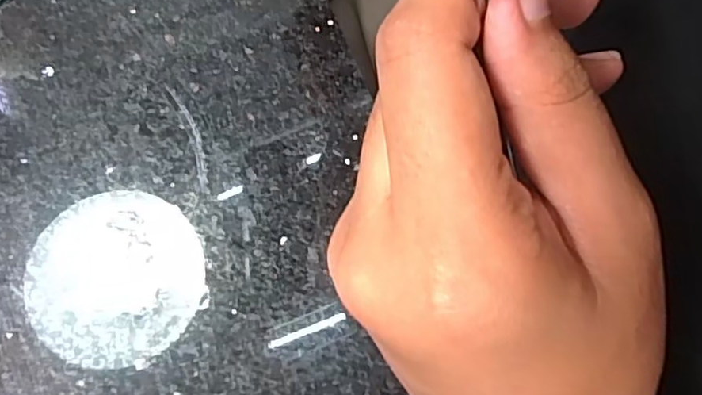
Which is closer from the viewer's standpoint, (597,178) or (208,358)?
(597,178)

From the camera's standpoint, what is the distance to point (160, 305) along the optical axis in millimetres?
192

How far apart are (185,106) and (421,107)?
0.12 metres

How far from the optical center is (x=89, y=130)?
19.5 centimetres

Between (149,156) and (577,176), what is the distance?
0.452ft

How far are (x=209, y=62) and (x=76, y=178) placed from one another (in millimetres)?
62

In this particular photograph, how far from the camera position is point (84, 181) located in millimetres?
193

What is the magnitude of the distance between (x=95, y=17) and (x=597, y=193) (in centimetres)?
17.3

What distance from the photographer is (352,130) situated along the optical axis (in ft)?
0.67

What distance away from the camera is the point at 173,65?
0.20 m

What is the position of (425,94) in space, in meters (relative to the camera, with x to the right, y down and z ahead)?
(0.012, -0.017, 0.099)

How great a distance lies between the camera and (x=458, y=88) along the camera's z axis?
9.9 centimetres

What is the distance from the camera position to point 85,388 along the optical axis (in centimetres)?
18.7

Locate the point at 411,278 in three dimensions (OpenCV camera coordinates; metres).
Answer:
(0.010, 0.014, 0.105)

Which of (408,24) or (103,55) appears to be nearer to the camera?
(408,24)

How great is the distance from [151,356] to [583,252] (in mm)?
137

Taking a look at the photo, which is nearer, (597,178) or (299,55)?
(597,178)

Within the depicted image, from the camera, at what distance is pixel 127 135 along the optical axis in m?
0.20

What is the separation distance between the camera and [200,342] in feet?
0.63

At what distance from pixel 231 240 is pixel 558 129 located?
0.387 feet

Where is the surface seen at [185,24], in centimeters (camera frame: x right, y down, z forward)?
(-6.0, -6.2, 20.1)
